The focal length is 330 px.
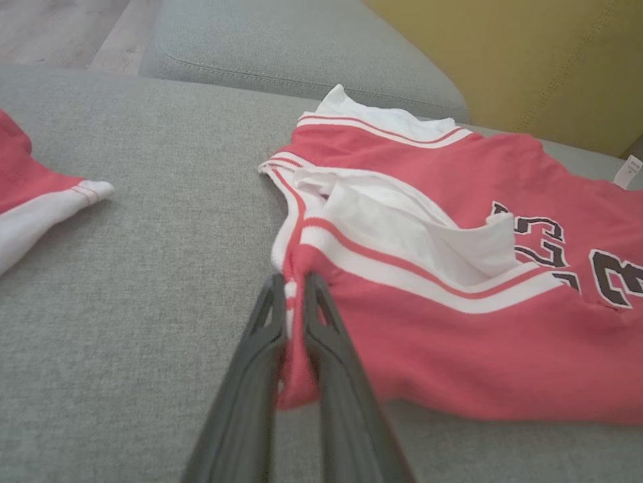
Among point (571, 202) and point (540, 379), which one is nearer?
point (540, 379)

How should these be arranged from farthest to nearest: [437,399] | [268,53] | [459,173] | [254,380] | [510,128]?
[510,128], [268,53], [459,173], [437,399], [254,380]

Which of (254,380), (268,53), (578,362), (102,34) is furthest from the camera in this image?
(102,34)

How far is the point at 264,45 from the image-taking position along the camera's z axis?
482 millimetres

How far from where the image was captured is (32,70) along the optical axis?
0.838ft

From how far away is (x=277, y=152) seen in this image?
0.731 feet

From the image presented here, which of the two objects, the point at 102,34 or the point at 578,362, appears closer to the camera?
the point at 578,362

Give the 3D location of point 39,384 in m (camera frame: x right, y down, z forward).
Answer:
(-0.098, 0.050, 0.101)

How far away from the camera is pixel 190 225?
16.6 cm

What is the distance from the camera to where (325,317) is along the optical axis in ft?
0.290

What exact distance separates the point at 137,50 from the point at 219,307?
144.9 centimetres

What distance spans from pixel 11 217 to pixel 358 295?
14.2 cm

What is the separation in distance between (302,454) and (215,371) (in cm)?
4.4

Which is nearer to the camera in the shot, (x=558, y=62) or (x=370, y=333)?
(x=370, y=333)

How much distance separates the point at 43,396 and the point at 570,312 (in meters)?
0.226

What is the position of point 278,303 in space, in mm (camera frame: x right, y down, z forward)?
(-12, 17, 88)

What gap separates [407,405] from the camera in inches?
5.35

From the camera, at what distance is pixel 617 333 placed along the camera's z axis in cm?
17.8

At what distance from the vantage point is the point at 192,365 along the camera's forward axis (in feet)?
0.395

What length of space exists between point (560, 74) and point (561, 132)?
4.04 inches

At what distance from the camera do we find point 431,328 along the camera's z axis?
0.442 feet

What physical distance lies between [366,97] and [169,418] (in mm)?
515

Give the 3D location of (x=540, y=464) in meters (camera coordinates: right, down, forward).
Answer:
(0.091, 0.093, 0.136)
